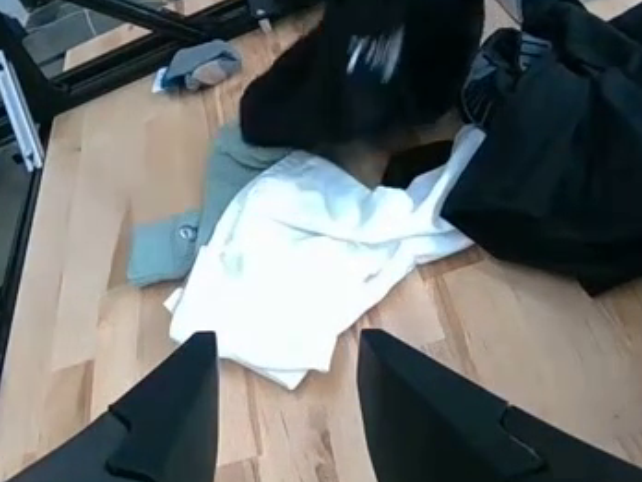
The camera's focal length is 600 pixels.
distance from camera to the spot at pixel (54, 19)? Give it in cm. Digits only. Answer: 74.4
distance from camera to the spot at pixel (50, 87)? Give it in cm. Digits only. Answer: 74.7
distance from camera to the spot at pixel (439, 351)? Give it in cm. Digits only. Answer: 39.4
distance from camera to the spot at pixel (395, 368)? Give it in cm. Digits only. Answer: 8.9
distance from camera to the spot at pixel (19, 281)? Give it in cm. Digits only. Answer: 56.5
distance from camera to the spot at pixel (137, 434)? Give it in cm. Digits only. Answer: 6.4
